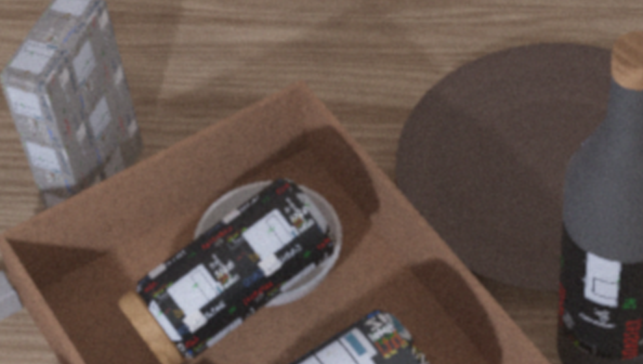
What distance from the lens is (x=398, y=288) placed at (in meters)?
1.195

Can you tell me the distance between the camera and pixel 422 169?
125.3 cm

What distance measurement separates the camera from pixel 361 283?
3.941ft

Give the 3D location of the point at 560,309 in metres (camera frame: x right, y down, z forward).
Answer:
(0.162, 0.087, 1.108)

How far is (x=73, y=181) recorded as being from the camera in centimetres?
120.9

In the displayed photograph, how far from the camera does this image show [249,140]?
124.3 centimetres

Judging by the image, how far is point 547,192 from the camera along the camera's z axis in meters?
1.239

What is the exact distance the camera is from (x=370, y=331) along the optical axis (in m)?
1.040

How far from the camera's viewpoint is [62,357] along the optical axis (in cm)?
114.7

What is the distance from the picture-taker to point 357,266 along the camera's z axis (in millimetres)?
1211

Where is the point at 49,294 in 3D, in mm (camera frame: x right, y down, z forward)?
(-205, 85, 1219)
